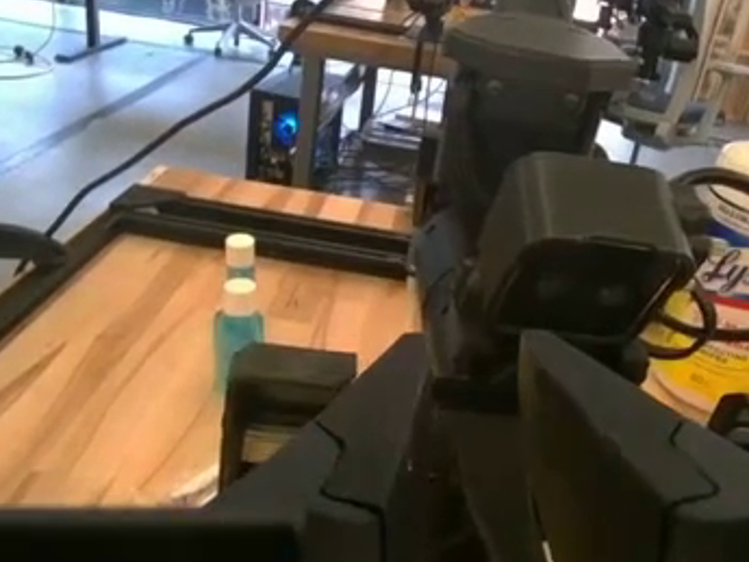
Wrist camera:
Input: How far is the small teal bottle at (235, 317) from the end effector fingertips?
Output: 41.6 centimetres
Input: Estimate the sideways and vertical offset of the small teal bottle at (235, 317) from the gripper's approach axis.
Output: left: 14.0 centimetres and down: 17.5 centimetres
